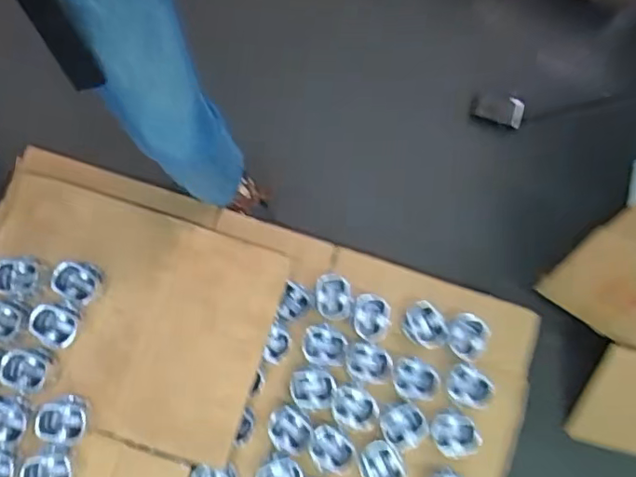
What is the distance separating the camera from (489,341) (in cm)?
97.9

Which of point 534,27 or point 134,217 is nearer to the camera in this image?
point 134,217

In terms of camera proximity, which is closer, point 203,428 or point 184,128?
point 184,128

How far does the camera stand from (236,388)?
35.20 inches

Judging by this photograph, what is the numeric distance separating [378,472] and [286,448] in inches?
6.34

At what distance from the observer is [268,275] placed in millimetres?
930

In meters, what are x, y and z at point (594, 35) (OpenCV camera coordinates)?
(0.626, -0.459, 1.237)

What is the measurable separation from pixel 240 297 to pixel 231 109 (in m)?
0.396

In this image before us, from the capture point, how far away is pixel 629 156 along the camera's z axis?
110.7cm

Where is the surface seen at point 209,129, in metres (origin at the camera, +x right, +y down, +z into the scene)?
(-0.151, -0.152, 0.748)

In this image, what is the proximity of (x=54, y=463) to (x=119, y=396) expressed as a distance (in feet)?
0.444

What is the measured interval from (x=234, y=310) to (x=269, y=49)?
0.521 meters

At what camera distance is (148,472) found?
34.48 inches

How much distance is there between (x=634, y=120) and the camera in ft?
3.708

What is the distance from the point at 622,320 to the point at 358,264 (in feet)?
1.607

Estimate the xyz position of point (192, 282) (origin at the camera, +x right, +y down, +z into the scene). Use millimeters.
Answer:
(-217, 76, 921)

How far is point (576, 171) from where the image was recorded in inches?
44.14

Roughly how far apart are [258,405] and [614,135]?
90.1 centimetres

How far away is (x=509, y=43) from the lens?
1.273 m

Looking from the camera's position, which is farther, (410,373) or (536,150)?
(536,150)

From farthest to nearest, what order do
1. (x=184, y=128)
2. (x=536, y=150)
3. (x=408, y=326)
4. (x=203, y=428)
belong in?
(x=536, y=150) → (x=408, y=326) → (x=203, y=428) → (x=184, y=128)

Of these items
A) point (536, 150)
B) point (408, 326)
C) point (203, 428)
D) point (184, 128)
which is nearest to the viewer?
point (184, 128)

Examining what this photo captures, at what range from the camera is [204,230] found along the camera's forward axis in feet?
3.075
